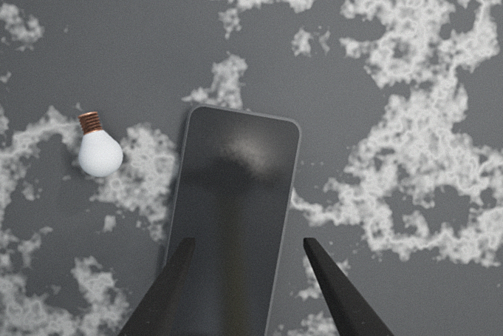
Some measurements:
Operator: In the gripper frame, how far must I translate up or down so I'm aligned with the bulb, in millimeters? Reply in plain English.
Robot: Go 35 mm up.
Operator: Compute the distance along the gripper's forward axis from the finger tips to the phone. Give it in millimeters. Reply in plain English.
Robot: That'd be 63 mm.
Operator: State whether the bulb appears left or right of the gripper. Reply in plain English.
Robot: For the bulb, it's left.
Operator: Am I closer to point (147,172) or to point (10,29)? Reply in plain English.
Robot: Looks like point (147,172).
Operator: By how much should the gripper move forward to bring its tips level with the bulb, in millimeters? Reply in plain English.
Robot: Looks like 48 mm.
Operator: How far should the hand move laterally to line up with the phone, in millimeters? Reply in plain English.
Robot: Looks like 9 mm to the left.
